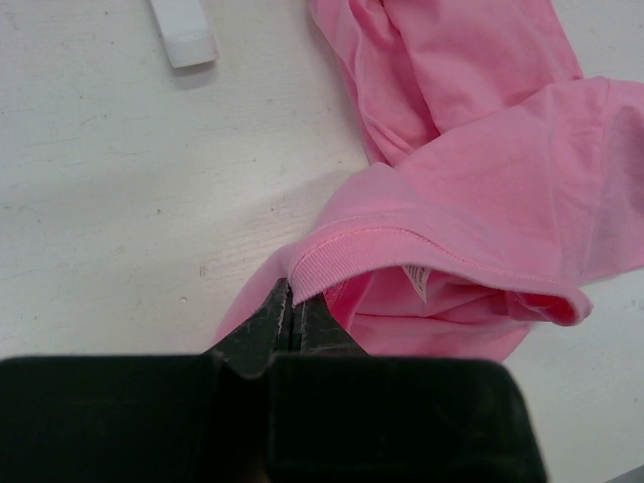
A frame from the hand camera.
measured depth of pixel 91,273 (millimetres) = 226
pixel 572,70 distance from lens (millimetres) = 313
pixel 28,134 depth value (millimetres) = 233
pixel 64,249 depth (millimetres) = 226
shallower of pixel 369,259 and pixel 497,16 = pixel 369,259
